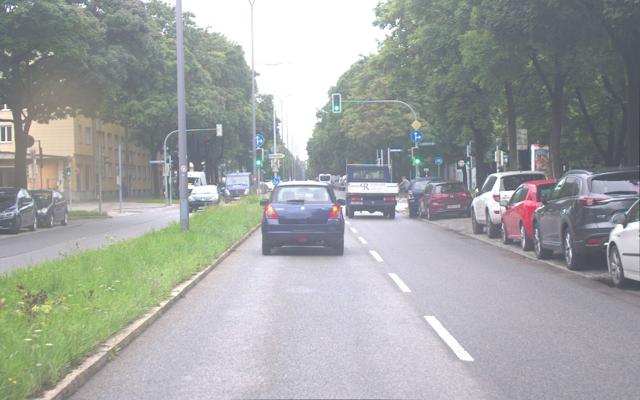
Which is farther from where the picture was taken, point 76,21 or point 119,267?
point 76,21

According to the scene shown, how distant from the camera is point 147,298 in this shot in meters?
11.8

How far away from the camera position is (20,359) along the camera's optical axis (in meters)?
7.17

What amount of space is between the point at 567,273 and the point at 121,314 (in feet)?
34.5

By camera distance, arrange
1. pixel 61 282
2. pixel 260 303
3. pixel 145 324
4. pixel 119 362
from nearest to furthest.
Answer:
pixel 119 362, pixel 145 324, pixel 61 282, pixel 260 303

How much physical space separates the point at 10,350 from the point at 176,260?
939 cm

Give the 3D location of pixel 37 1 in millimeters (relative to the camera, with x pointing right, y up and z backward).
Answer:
(-9887, 6803, -40216)

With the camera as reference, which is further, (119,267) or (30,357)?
(119,267)

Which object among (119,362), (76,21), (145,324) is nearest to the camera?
(119,362)

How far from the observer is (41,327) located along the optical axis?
345 inches

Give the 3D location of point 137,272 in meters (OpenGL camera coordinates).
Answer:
(-2.14, -0.90, -13.57)

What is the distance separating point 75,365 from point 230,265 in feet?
38.9

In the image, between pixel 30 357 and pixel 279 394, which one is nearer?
pixel 30 357

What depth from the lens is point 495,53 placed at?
32026 mm

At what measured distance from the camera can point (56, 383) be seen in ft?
24.9

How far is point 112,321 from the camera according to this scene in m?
10.2

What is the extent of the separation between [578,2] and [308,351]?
53.8ft

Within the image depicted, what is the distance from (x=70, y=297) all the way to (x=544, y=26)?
50.4 feet

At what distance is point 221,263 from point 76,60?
3493cm

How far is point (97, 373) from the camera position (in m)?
8.55

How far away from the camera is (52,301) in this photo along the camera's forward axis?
10391mm

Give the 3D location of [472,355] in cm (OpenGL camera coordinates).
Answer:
(137, -140, -1012)

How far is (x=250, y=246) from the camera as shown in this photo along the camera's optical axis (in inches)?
1024
